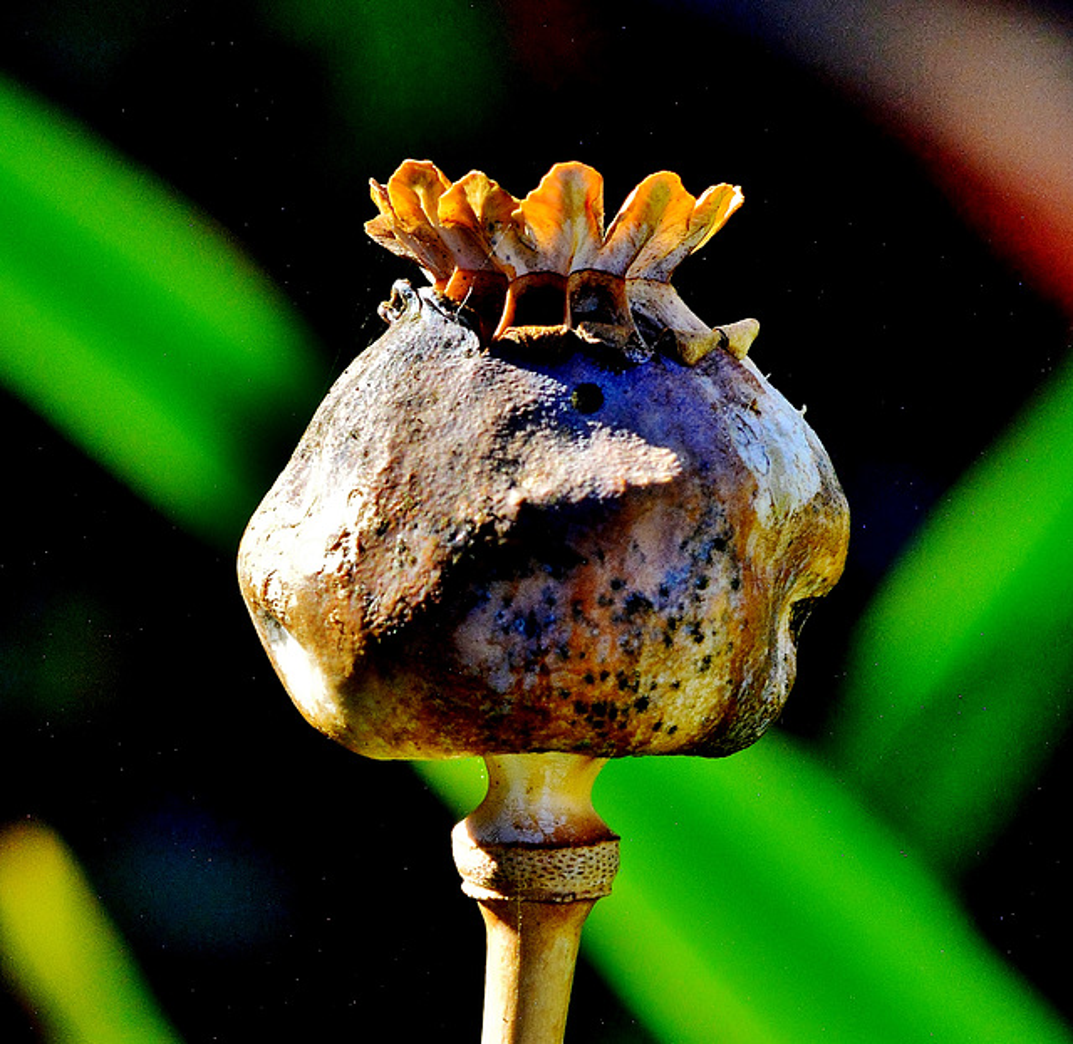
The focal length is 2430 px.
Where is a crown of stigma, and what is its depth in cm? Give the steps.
Location: (560, 253)
Endpoints: (373, 220), (758, 324)
Apparent span = √((758 - 373)² + (324 - 220)²) = 399 px
True span ≈ 2.5 cm
Depth = focal length · true span / apparent span = 2430 · 2.5 / 399 = 15.2 cm
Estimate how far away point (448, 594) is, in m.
0.145
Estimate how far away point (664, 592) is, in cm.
14.5
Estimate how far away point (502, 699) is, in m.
0.145
